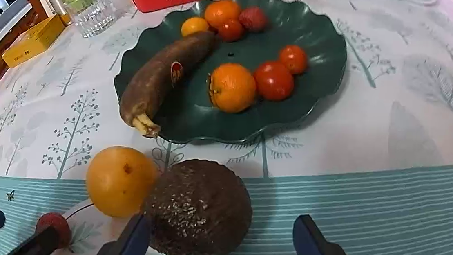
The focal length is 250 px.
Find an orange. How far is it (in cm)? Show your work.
Location: (232, 87)
Opposite edges: (232, 63), (232, 112)
Size in the image = 112 − 63 = 49 px
True size ≈ 4.0 cm
Depth = focal length × true size / size in the image = 250 × 4.0 / 49 = 20.4 cm
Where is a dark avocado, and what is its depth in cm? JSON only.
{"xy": [198, 207], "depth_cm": 12.2}
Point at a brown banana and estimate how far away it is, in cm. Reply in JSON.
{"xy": [159, 74], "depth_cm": 20.7}
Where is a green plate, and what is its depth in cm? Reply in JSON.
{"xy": [187, 116], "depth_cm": 21.9}
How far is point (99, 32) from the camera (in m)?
0.388
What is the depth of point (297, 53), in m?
0.207
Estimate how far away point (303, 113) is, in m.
0.176
